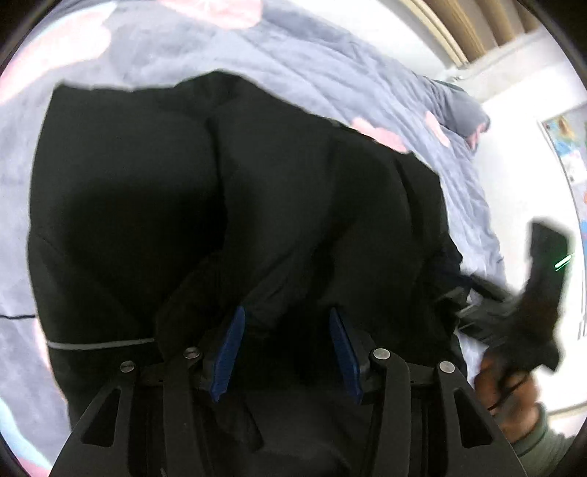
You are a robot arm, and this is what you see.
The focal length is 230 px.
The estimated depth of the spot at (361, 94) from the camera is 33.8 centimeters.
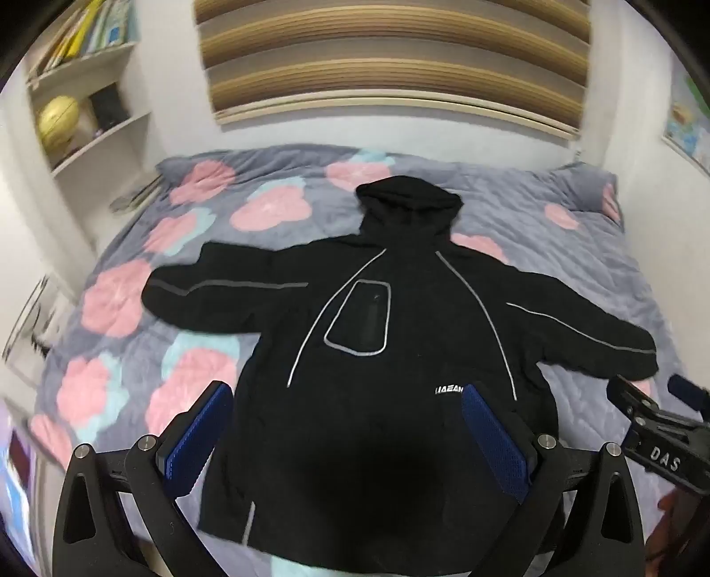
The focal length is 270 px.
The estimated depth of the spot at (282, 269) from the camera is 56.9 centimeters.
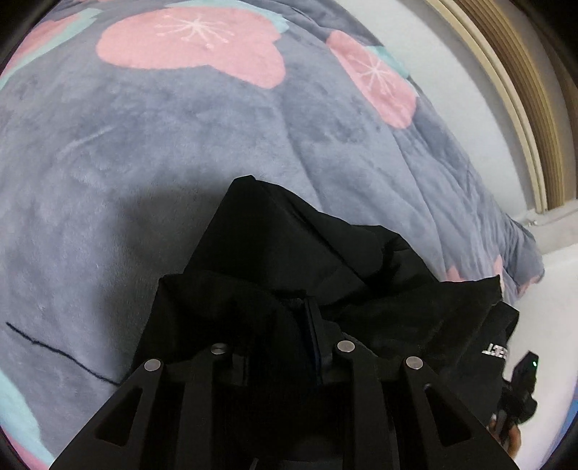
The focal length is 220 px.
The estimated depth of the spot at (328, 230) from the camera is 14.7 centimeters.
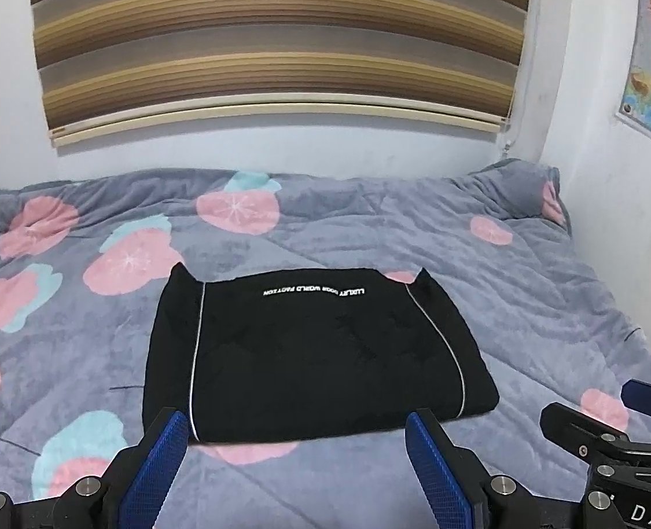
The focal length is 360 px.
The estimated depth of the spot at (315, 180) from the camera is 102.4 centimeters.
